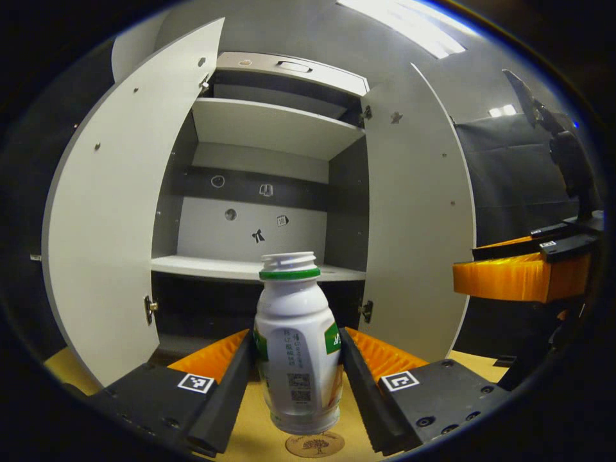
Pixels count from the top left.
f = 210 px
Q: Pixel (213, 270) farther than the bottle @ (297, 340) by, in centimetres? Number only.
A: 27.2
Q: Need depth of pixel (225, 287) from the camera. Give it in centimetres. Number only.
A: 61.9
Q: please estimate depth for pixel (423, 106)
Give it in centimetres. Number only.
A: 31.4
Q: Which sits further from the lens, pixel (149, 346) or pixel (353, 219)?
A: pixel (353, 219)
Q: Checking: how far is pixel (299, 160) from my camera right now, in centimetres? Number only.
A: 75.8
